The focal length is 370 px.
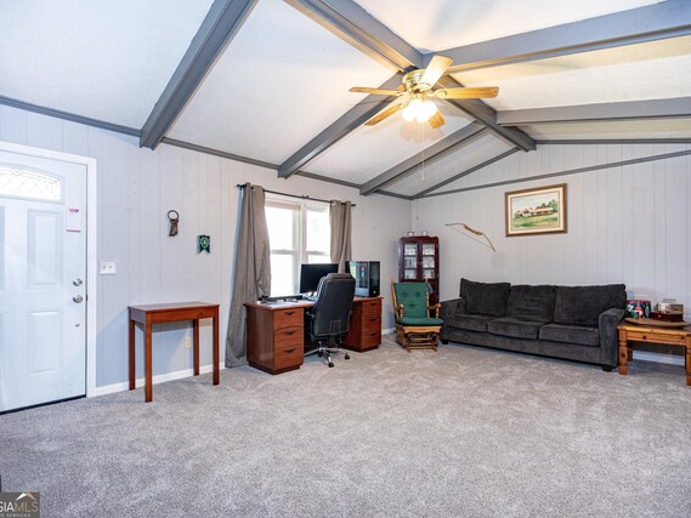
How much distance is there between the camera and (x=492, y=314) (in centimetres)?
529

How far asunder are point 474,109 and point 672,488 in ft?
11.3

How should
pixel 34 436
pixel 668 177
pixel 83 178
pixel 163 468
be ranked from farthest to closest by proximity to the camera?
pixel 668 177
pixel 83 178
pixel 34 436
pixel 163 468

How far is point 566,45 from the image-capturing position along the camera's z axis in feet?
8.20

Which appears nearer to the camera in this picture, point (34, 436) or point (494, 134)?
point (34, 436)

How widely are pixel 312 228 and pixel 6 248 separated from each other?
3291mm

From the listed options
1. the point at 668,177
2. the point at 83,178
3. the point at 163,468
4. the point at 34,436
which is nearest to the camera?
the point at 163,468

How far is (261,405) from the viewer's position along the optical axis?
310 cm

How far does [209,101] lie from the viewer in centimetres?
338

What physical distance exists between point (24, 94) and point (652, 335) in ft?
19.7

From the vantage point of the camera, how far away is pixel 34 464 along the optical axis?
2.21 m

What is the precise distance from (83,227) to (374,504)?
130 inches

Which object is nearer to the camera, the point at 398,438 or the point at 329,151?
the point at 398,438

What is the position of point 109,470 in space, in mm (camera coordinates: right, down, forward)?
(-1363, 1226, 2153)

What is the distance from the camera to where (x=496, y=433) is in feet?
8.40

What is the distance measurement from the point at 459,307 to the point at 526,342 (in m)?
1.10

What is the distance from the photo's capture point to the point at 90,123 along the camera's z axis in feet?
11.0

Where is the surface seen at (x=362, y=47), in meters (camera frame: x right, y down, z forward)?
(0.13, -1.62, 2.82)

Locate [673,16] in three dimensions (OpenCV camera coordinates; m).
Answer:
(1.98, -1.46, 2.18)

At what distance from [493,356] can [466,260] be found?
1809 millimetres

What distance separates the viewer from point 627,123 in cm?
389

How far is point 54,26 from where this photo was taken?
2.43 m

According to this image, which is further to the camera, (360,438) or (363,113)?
(363,113)
